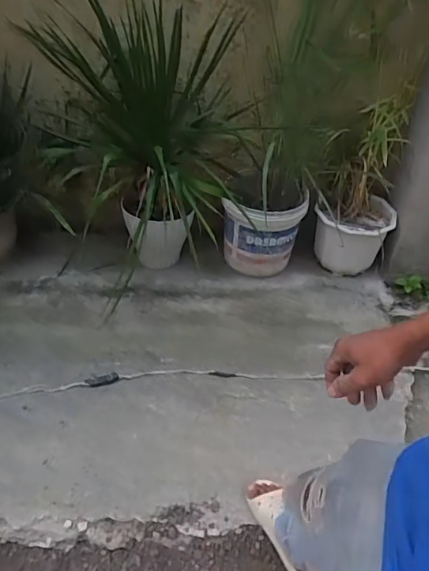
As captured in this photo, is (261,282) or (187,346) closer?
(187,346)

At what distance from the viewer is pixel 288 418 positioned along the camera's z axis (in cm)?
139.0

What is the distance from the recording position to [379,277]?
1.85m

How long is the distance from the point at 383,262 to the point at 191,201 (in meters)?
0.78

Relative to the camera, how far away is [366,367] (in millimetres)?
552

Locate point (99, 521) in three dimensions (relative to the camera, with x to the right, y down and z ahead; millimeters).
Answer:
(-277, 569, 1163)

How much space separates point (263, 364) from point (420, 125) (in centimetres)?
90.8

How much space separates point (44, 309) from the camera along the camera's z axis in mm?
1640

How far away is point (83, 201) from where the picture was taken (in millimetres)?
1907

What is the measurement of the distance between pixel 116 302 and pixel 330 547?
123.0 cm

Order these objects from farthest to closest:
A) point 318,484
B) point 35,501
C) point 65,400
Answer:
1. point 65,400
2. point 35,501
3. point 318,484

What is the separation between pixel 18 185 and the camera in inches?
63.00

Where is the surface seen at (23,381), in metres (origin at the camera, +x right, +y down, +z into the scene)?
(-0.587, 0.296, 1.480)

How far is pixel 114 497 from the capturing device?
3.927 feet

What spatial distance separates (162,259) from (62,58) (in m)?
0.75

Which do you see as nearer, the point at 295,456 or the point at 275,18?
the point at 295,456

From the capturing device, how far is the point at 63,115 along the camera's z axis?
162.2 centimetres

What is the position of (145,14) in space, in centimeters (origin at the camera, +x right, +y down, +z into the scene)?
(-21.5, -84.9, 147.8)

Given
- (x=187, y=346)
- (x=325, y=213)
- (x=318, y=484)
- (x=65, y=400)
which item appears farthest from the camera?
(x=325, y=213)

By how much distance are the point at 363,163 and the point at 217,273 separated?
667mm

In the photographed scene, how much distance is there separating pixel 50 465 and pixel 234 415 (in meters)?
0.51

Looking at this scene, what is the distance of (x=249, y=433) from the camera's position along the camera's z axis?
134.4 cm
